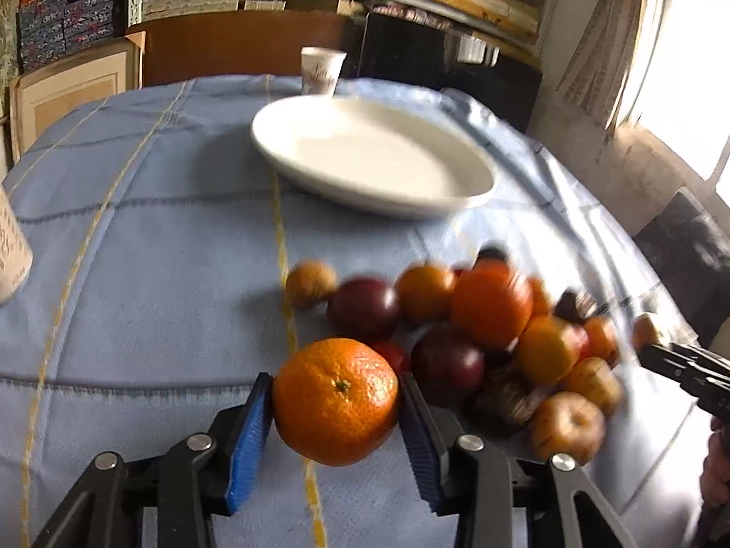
From the orange at (334, 395) to the paper cup at (319, 63) it is 50.6 cm.
Width-wise, the orange at (334, 395) comes in at 4.1 cm.
Depth comparison of the paper cup and the white oval plate: the farther is the paper cup.
The distance between the lens and the brown fruit at (567, 423) is 13.0 cm.
Relative to the camera, the orange at (334, 395) sits at a depth of 9.6 cm.
